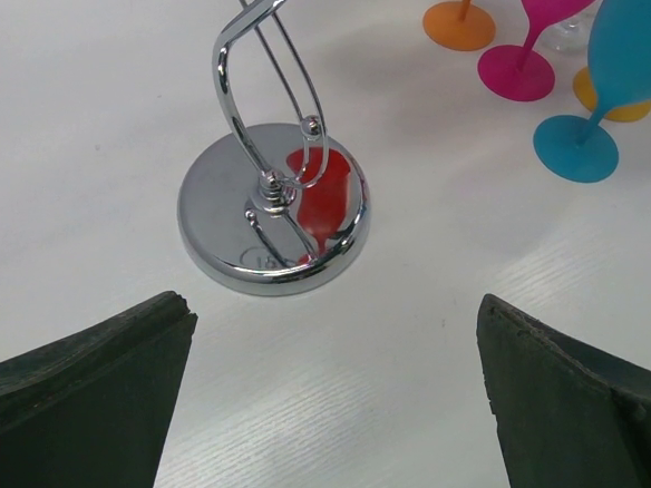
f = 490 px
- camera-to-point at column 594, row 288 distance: 35.3 cm
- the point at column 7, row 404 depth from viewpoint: 7.3 cm
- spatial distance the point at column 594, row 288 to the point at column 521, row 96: 19.3 cm
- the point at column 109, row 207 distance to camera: 38.1 cm
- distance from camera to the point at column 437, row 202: 38.6 cm
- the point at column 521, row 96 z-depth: 44.0 cm
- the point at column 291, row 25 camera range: 48.0 cm
